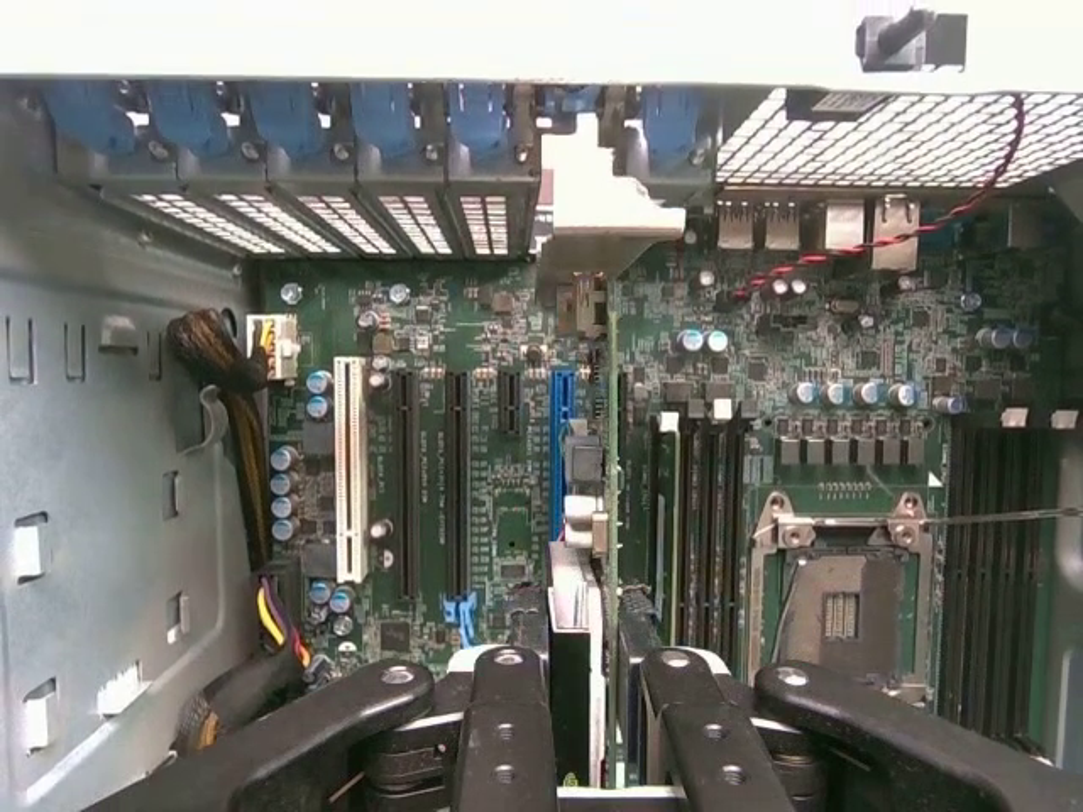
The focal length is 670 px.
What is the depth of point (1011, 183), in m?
0.224
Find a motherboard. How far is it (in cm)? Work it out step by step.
Pixel: (787, 406)
Edges: (276, 500), (948, 462)
Size in pixels = √((948 − 276)² + (500 − 462)²) = 673 px
Actual size ≈ 27.0 cm
Distance from the camera = focal length × actual size / size in pixels = 670 × 27.0 / 673 = 26.9 cm
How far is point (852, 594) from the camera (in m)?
0.272
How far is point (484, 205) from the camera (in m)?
0.178
